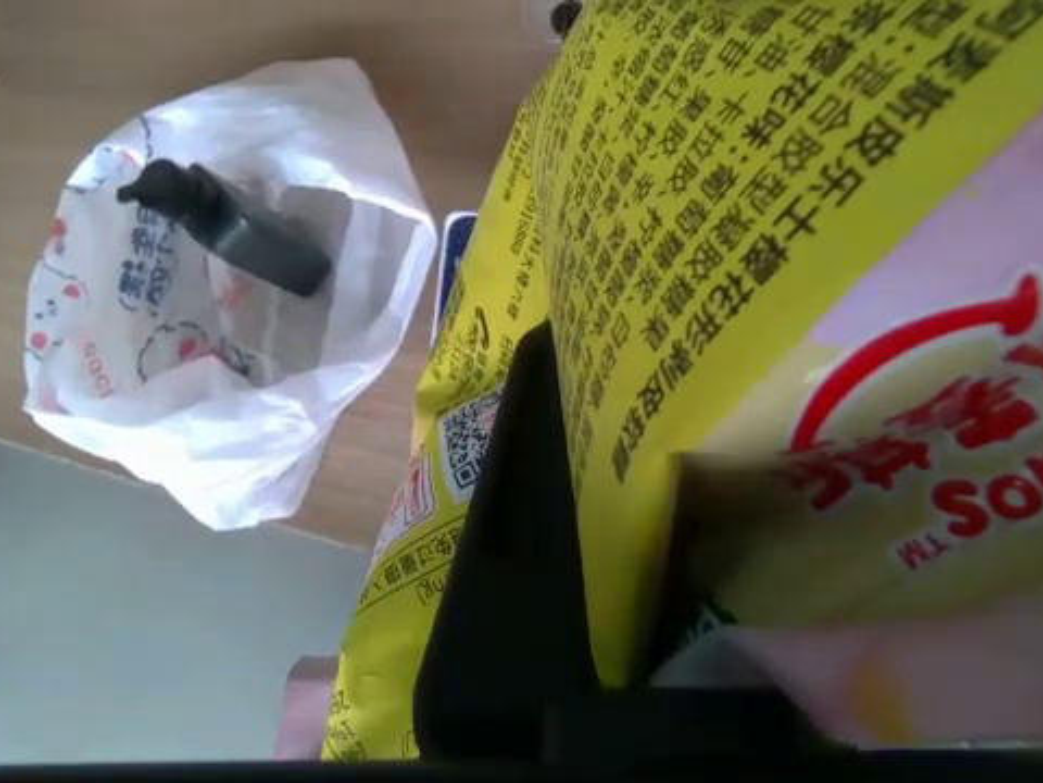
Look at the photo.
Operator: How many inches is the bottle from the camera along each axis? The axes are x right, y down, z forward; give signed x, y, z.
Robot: (-6.4, -3.5, 17.5)
